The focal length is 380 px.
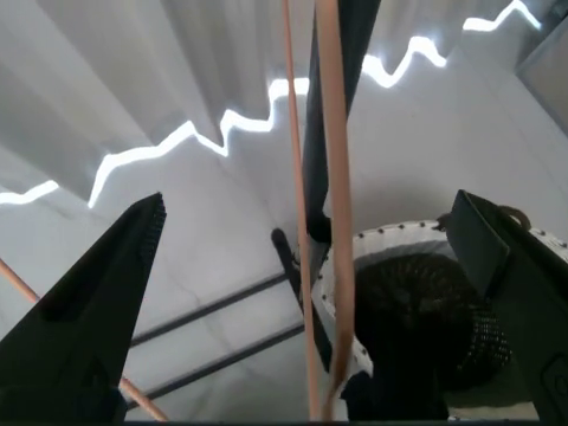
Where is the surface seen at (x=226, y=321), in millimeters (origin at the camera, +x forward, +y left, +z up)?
(1020, 154, -289)

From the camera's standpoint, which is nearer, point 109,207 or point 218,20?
point 218,20

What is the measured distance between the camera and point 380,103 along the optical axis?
1.18m

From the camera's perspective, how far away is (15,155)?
0.96m

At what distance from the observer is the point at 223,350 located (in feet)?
3.29

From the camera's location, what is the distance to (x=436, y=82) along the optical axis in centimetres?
119.9

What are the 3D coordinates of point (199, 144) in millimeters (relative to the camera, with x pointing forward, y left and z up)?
(1155, 256, 207)

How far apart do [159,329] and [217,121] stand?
0.60 m

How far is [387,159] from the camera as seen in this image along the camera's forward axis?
44.75 inches

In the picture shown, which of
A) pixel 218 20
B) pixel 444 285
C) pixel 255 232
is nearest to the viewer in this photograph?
pixel 218 20

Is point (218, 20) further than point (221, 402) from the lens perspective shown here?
No

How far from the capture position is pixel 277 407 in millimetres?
969

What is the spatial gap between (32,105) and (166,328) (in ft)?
2.06

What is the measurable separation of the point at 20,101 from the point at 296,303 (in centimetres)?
80.2

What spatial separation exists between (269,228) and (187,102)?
0.41 meters

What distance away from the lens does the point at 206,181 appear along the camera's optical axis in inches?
44.31

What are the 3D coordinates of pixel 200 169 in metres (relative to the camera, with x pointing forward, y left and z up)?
(1.135, 0.248, 0.129)

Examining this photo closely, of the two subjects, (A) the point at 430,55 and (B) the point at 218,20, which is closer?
(B) the point at 218,20

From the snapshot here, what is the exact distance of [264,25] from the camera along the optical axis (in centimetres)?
87.5

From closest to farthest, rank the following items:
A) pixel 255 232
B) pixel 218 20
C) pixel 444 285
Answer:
pixel 218 20, pixel 444 285, pixel 255 232

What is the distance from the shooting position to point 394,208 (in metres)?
1.10

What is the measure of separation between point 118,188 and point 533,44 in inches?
54.16

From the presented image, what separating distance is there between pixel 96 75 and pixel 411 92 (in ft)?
2.91
